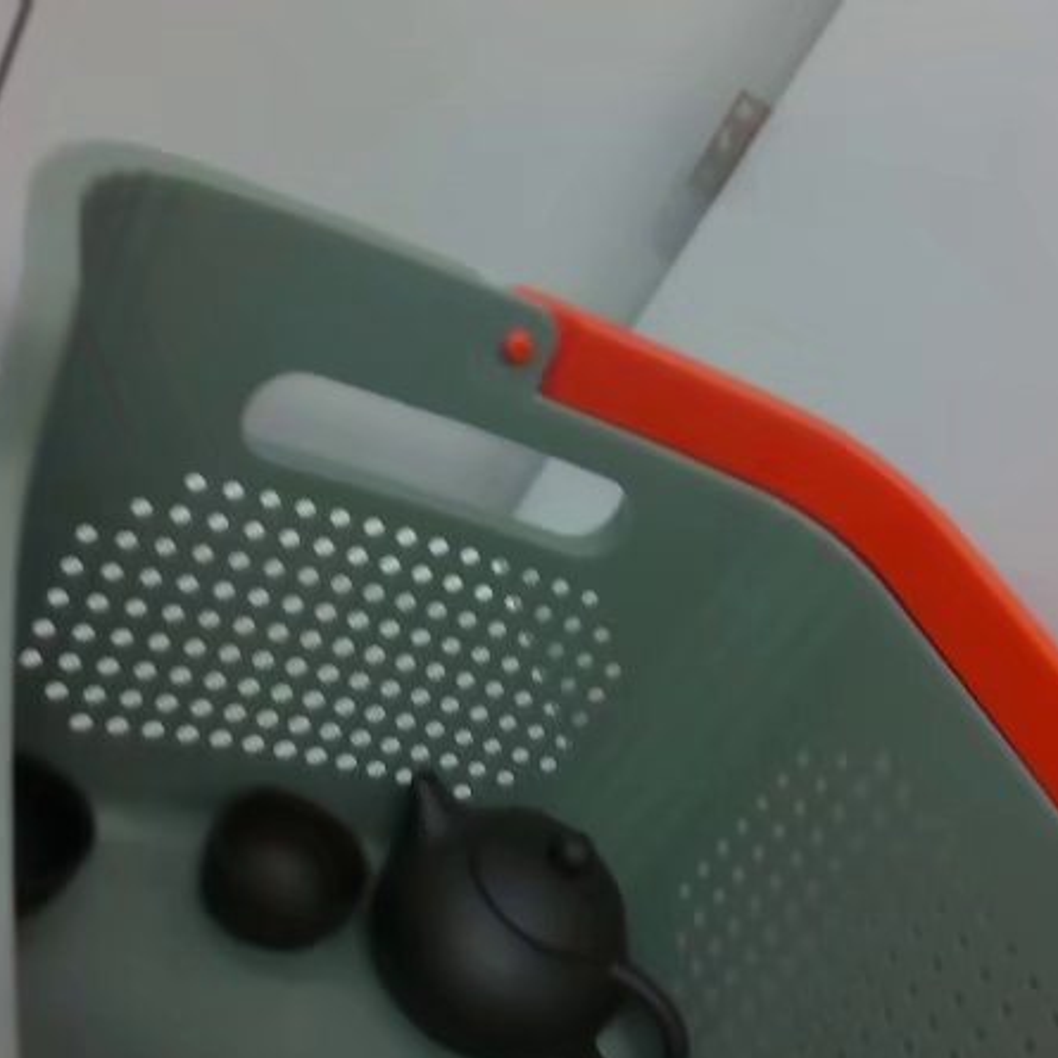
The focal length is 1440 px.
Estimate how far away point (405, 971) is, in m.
0.413
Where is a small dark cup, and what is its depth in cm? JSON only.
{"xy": [279, 871], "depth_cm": 41.7}
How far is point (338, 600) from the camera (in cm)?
39.7
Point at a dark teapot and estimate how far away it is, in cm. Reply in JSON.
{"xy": [514, 947], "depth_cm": 40.6}
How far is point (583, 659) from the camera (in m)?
0.433
